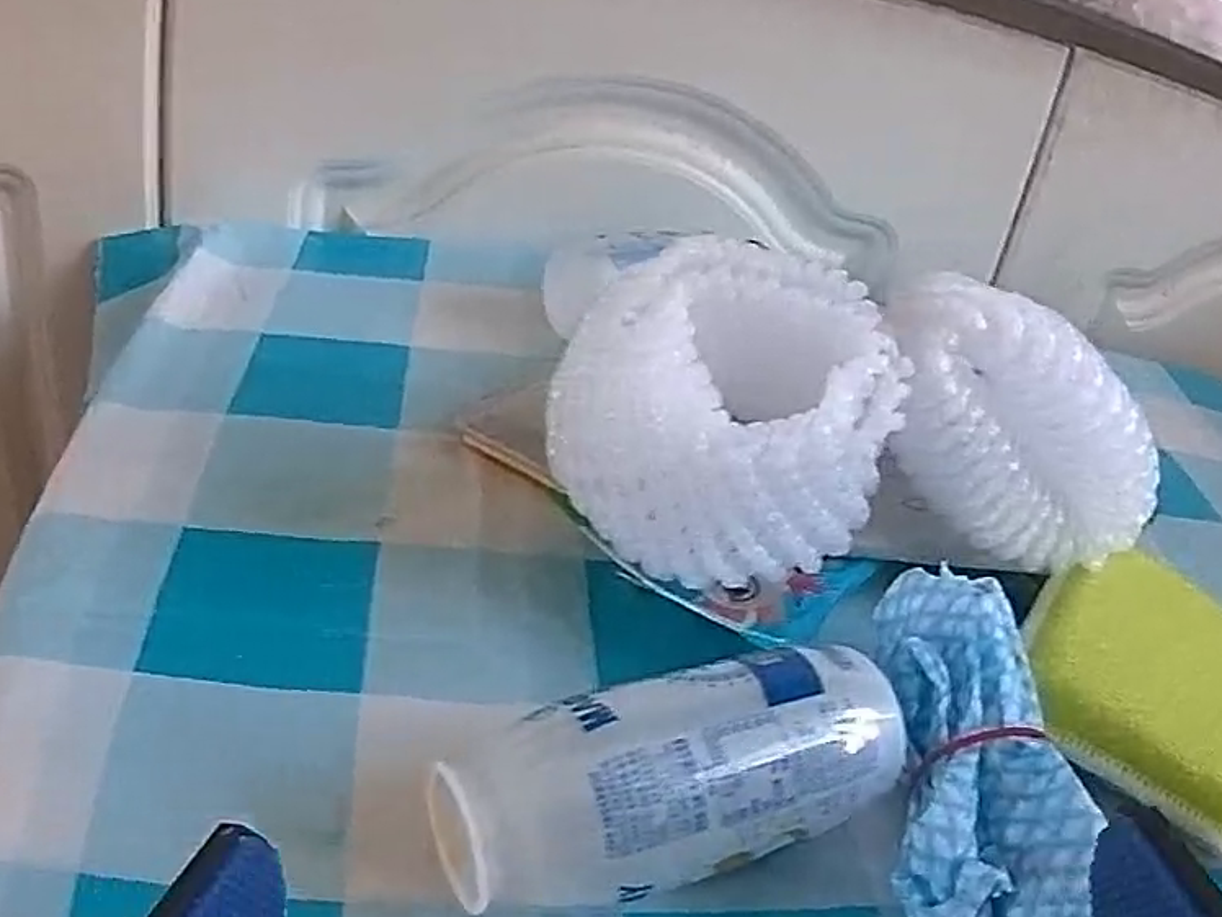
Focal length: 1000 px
Q: Which side border of the image, right or left, has more space between it and the yellow-green sponge?
A: Left.
Q: In a mirror-image copy of this photo, is the yellow-green sponge to the left or right of the small empty plastic bottle located at (677, 773)?
A: Left.
